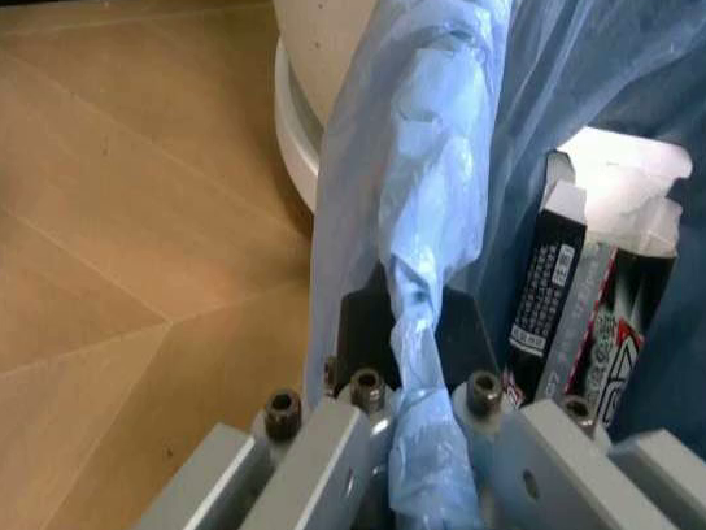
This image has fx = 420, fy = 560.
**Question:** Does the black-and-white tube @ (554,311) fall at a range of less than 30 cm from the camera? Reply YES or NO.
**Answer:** YES

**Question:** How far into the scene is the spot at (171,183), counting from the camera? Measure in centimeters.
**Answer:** ~52.4 cm

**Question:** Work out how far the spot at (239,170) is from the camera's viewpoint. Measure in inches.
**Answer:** ~21.5 in

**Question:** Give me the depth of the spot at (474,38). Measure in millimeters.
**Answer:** ~101 mm

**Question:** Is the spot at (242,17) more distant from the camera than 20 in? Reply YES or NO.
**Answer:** YES

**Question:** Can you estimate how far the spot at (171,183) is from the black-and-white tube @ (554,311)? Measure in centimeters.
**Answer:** ~46.8 cm

